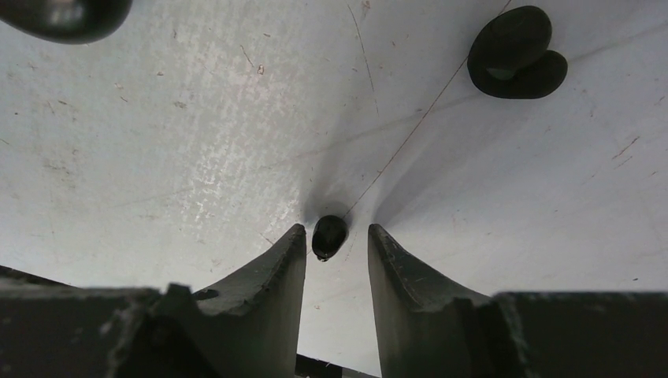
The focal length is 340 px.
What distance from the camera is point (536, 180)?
127 mm

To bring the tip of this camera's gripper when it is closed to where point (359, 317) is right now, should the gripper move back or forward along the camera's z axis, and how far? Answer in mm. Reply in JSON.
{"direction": "forward", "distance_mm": 59}

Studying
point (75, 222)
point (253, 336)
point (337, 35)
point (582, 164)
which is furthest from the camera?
point (75, 222)

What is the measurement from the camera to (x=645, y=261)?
0.15 metres

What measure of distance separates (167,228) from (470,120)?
143 millimetres

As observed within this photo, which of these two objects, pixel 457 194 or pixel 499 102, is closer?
pixel 499 102

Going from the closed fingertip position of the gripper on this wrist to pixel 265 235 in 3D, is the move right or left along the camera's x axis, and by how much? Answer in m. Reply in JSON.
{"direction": "left", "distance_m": 0.033}

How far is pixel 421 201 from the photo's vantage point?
139 mm

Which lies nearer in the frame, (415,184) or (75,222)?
(415,184)

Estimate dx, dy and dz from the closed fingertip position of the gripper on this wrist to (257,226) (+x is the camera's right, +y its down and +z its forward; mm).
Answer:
(-36, -1, 8)

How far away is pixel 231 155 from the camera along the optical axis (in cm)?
13.0

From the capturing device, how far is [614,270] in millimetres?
159

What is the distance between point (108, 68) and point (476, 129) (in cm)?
12.3

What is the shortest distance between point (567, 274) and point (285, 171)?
5.69 inches

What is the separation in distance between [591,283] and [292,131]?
165mm

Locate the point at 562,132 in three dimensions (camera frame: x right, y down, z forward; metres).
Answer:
(0.075, -0.019, 0.113)

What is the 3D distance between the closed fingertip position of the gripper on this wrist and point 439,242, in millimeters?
49

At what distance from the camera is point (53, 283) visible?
21.4cm

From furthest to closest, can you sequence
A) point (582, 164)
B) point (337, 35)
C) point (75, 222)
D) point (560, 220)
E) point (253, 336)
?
point (75, 222), point (560, 220), point (582, 164), point (337, 35), point (253, 336)

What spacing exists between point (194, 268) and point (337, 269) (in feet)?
0.26

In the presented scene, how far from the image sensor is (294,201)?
14.4 centimetres

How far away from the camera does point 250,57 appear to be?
0.10m

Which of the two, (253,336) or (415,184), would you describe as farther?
(415,184)

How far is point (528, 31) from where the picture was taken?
0.270 feet

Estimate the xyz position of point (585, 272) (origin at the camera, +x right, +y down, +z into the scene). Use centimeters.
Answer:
(12.0, 4.0, 16.2)

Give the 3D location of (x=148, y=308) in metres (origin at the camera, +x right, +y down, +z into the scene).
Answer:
(-0.020, 0.013, 0.037)

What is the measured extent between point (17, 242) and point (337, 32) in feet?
0.68
